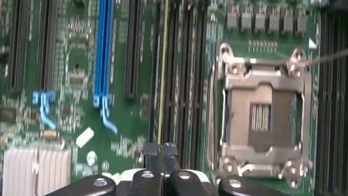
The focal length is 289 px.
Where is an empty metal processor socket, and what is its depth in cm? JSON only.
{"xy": [260, 112], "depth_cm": 20.8}
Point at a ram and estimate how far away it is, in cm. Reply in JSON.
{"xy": [162, 97], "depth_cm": 20.6}
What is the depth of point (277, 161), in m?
0.206
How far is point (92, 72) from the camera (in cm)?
20.8
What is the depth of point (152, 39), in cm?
20.9
